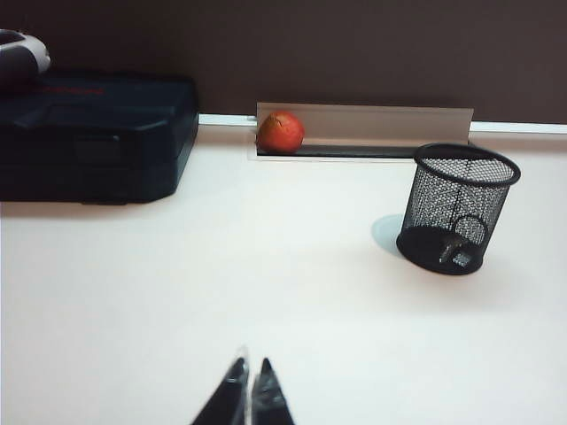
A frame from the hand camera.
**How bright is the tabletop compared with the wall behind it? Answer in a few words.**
Much brighter than the wall.

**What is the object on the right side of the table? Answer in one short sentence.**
It is a black mesh cup, like a pen holder.

**farther from camera: the black basket at (455, 207) or the spot at pixel (353, 347)? Return JSON.**
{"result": "black basket at (455, 207)"}

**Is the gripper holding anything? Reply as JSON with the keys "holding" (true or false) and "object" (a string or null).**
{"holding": false, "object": null}

